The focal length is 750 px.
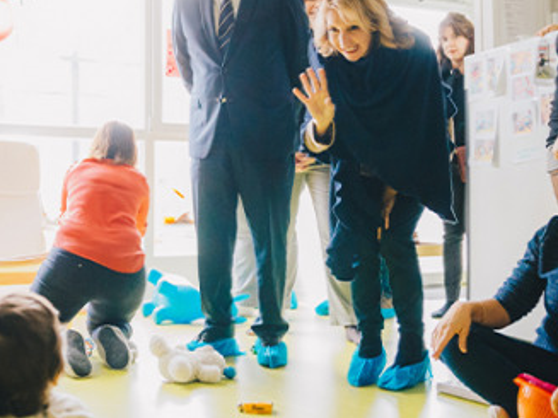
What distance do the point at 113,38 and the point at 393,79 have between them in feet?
9.75

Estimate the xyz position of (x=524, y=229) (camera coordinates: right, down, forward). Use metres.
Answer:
(0.85, 0.07, 2.85)

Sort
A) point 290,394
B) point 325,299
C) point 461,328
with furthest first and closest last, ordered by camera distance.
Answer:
point 325,299, point 290,394, point 461,328

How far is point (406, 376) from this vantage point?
2.34 metres

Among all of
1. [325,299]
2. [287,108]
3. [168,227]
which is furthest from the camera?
[168,227]

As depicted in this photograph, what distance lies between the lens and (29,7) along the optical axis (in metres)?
4.48

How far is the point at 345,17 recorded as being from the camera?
7.62ft

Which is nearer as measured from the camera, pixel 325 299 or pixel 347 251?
pixel 347 251

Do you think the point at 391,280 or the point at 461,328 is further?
the point at 391,280

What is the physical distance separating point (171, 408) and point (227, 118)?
1013 mm

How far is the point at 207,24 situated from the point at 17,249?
5.44 feet

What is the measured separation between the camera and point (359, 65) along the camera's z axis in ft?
7.78

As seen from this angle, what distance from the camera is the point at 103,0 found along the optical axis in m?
4.78

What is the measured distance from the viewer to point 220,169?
2.58 metres

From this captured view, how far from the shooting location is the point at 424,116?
92.2 inches

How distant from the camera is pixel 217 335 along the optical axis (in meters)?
2.64

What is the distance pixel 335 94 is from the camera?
2.37 meters

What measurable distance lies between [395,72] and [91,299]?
1194 millimetres

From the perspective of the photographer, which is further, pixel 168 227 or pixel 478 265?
pixel 168 227

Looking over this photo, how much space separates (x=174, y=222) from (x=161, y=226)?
303 mm

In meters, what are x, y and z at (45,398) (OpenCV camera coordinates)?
(-0.29, 0.24, 0.92)

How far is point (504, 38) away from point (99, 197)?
8.00ft

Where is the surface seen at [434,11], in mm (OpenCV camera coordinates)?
(1255, -1646, 6575)
